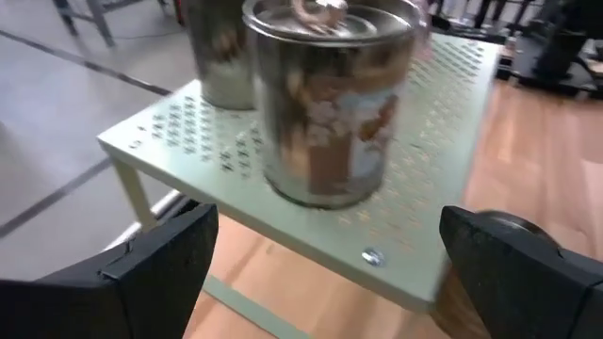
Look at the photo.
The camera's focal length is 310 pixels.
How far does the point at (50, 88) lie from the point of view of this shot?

240 cm

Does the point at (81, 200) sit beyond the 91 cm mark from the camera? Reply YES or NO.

YES

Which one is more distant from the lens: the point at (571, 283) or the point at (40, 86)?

the point at (40, 86)

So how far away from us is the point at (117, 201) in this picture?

149 cm

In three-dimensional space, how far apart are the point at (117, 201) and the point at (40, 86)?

174 cm

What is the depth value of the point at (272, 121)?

16 cm

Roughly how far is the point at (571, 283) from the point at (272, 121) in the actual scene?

13 cm

